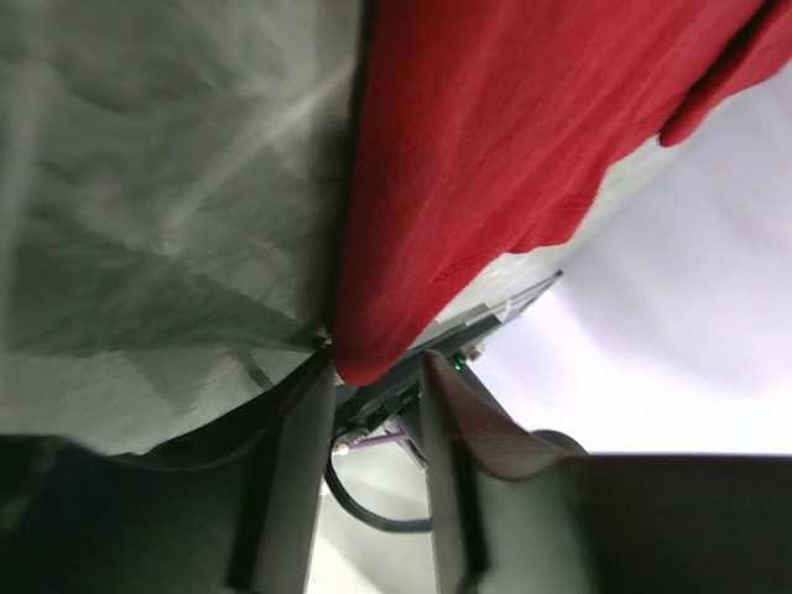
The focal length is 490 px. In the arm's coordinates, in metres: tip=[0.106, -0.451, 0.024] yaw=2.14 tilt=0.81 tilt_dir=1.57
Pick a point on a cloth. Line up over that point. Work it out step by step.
Cloth: pixel (504, 104)
Where the gripper would land: (351, 329)
Error right in the image ~ 0.040 m
Error up in the image ~ 0.077 m
Image right, in the arm's axes = (cos(yaw), sin(yaw)) = (cos(2.14), sin(2.14)) = (-0.539, 0.842)
Image up, in the arm's axes = (-sin(yaw), cos(yaw)) = (-0.842, -0.539)
Move = error right * image right + error up * image up = 0.040 * (-0.539, 0.842) + 0.077 * (-0.842, -0.539) = (-0.086, -0.008) m
New position = tip + move = (0.106, -0.451) + (-0.086, -0.008) = (0.020, -0.459) m
Distance to move = sqrt((-0.086)**2 + (-0.008)**2) = 0.086 m
Lined up before the move (within 0.02 m)? 0.086 >= 0.02, so no
